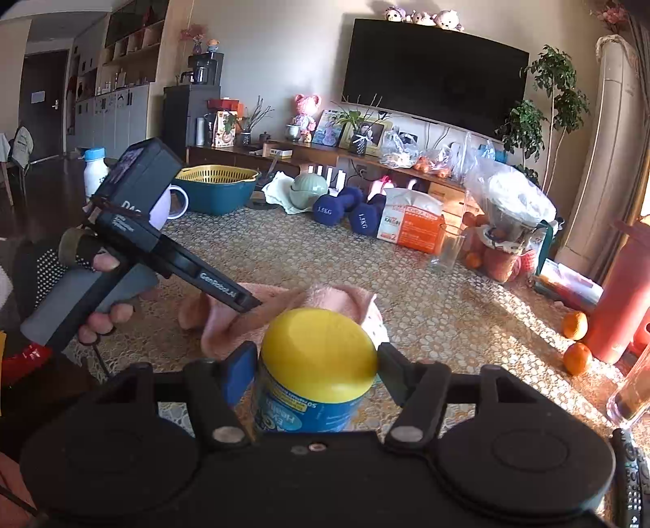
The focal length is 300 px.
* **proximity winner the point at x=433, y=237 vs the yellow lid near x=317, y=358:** yellow lid near x=317, y=358
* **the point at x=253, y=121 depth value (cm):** 223
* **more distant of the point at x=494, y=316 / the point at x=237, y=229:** point at x=237, y=229
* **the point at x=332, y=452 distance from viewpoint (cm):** 5
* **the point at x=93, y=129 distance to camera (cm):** 289
